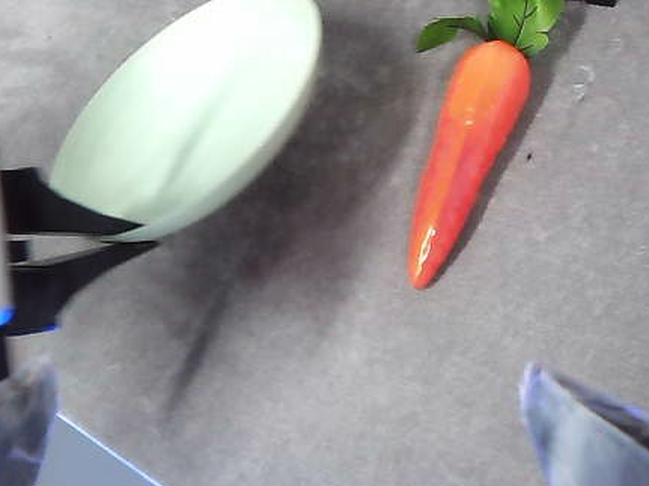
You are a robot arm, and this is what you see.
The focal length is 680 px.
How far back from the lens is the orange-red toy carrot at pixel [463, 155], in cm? 36.7cm from the camera.
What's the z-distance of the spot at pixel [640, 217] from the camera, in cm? The depth is 34.5cm.
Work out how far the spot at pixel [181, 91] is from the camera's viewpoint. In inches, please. The depth is 17.7in.
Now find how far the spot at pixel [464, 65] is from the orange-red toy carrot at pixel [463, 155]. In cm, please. About 5.4cm.
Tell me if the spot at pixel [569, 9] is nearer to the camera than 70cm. Yep.
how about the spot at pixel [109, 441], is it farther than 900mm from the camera Nope.
